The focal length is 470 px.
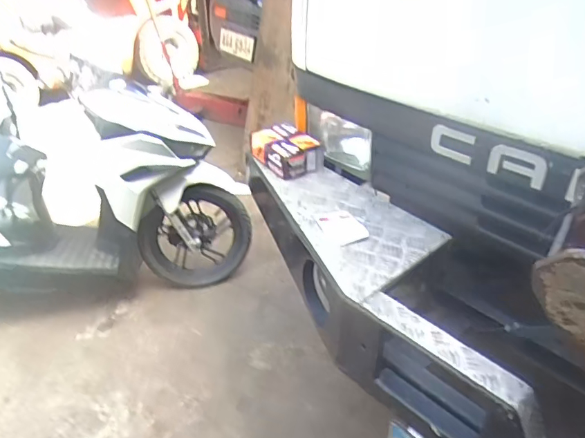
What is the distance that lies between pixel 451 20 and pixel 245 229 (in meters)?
1.434

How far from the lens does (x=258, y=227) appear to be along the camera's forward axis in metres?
2.016

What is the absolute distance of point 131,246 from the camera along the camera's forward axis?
1.722m

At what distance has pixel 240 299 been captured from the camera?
1809 mm

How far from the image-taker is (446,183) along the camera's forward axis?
1034 mm

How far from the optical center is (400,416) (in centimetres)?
88.9

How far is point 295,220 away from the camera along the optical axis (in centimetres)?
109.1

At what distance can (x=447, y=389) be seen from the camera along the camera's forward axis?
0.876 metres

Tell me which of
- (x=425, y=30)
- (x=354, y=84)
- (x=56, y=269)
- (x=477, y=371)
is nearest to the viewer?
(x=425, y=30)

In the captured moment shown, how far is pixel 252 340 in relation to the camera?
1.652 metres

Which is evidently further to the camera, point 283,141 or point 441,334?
point 283,141

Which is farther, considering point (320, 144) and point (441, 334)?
point (320, 144)

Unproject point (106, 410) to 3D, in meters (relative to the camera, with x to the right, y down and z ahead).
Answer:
(-0.580, 0.600, 1.460)

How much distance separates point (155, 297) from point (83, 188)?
0.496 metres

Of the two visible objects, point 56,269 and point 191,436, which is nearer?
point 191,436

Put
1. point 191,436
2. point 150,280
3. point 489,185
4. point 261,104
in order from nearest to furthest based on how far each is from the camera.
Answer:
point 489,185 → point 191,436 → point 150,280 → point 261,104

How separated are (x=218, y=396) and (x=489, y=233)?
97.4 cm

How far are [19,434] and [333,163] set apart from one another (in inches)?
48.39

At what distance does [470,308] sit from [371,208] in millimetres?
323

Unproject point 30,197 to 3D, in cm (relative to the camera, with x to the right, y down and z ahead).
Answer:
(-91.6, -7.6, 163.1)

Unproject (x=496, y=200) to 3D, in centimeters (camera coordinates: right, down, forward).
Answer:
(41.6, -3.7, 95.0)

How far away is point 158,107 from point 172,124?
71 millimetres

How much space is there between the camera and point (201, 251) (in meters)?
1.836
